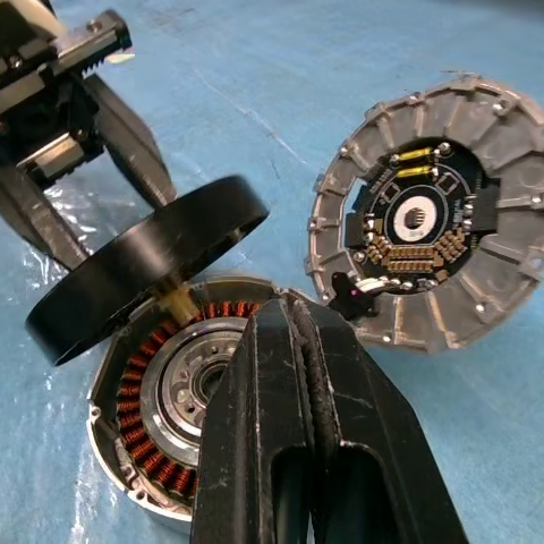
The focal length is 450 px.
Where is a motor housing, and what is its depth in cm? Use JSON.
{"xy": [164, 407], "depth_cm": 16.4}
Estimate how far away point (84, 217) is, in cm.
27.7
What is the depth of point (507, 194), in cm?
12.9
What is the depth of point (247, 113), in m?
0.33
